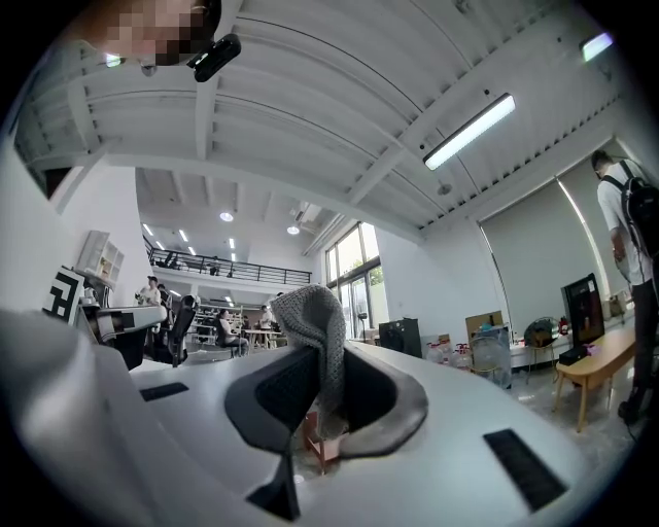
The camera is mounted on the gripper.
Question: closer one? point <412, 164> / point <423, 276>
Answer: point <412, 164>

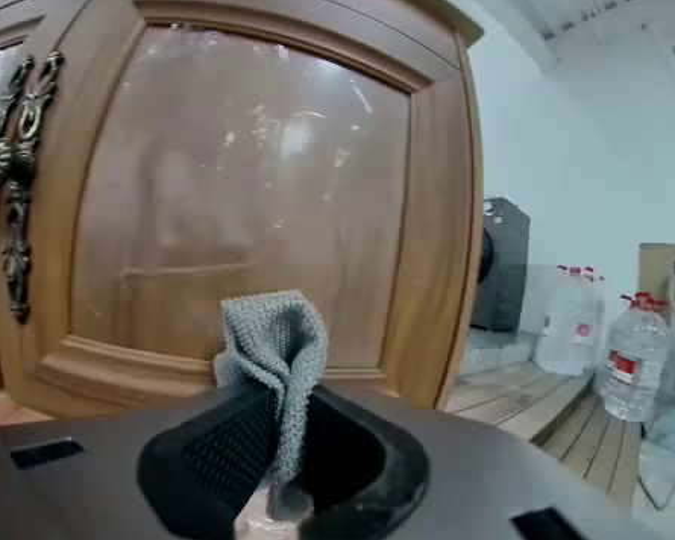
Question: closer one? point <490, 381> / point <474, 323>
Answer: point <490, 381>

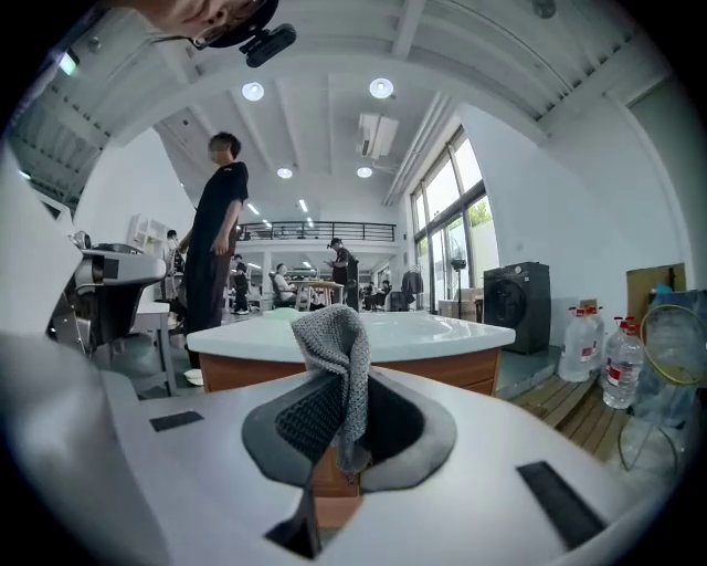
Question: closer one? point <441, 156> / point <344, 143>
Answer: point <441, 156>

